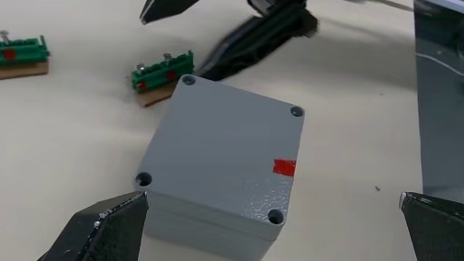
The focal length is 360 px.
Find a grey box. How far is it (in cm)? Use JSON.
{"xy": [215, 173], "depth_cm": 17.3}
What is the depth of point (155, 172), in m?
0.166
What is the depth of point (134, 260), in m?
0.089
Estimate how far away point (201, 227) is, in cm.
18.0
